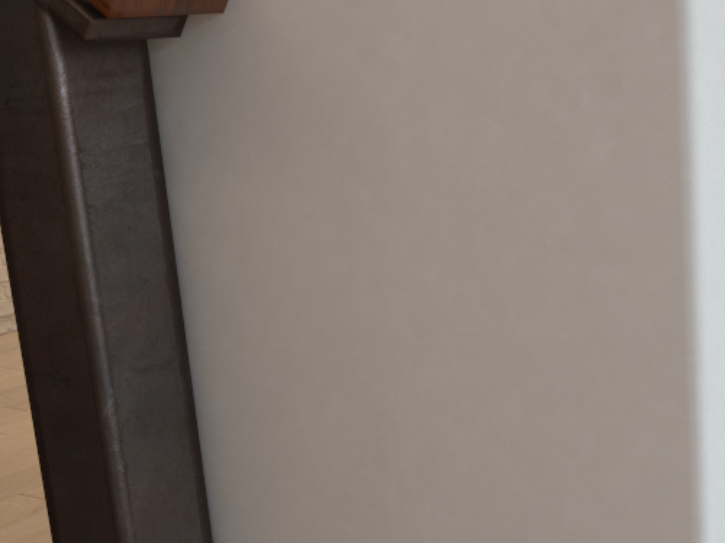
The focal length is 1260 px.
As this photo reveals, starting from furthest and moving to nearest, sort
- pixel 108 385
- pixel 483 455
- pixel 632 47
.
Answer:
pixel 108 385 > pixel 483 455 > pixel 632 47

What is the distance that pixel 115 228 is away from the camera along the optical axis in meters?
0.90

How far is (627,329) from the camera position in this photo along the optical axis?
2.42 ft

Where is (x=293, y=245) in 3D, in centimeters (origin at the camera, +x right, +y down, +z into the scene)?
(-5, -2, 88)

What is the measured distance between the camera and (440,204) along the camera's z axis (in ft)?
2.63

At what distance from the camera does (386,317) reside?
0.84 metres

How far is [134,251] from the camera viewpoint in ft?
2.99

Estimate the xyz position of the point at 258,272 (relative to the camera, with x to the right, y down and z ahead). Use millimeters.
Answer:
(-74, 2, 906)

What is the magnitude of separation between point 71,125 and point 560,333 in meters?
0.36

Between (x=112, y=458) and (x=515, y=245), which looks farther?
(x=112, y=458)

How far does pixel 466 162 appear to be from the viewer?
78cm

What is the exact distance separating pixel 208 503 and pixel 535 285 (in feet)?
1.17

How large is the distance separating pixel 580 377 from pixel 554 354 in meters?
0.02

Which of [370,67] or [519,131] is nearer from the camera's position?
[519,131]

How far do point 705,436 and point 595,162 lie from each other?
168 millimetres

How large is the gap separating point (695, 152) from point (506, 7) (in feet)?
0.46

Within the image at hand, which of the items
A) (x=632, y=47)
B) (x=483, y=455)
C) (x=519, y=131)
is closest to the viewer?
(x=632, y=47)

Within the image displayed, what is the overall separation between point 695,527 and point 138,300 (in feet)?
1.38

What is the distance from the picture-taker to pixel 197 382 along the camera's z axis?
3.17 ft

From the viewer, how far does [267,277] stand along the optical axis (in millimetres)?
901

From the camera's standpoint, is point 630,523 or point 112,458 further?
point 112,458

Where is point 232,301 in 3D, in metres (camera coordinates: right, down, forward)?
(-0.10, 0.02, 0.93)

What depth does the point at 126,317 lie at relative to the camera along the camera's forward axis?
0.91 m
